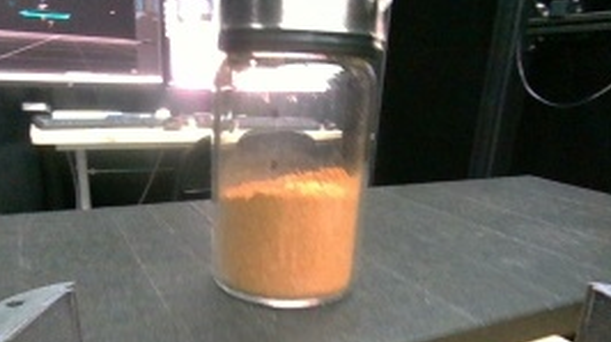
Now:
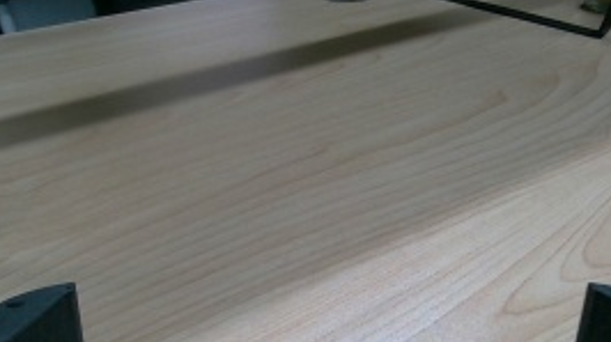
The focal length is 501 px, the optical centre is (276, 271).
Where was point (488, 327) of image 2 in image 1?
out of view
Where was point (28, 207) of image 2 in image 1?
out of view
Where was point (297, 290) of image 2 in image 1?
out of view
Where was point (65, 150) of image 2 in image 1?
out of view
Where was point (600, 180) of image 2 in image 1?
out of view
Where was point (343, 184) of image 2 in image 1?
out of view
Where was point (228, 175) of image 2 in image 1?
out of view
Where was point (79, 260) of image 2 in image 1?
out of view
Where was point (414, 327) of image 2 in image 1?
out of view
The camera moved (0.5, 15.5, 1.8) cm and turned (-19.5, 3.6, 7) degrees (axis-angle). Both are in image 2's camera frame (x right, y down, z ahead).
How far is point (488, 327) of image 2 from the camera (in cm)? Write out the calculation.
Same point in image 1: out of view, so can't triangulate
Depth ≈ 16.1 cm
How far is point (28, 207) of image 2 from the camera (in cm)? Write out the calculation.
Same point in image 1: out of view, so can't triangulate
Depth ≈ 21.8 cm
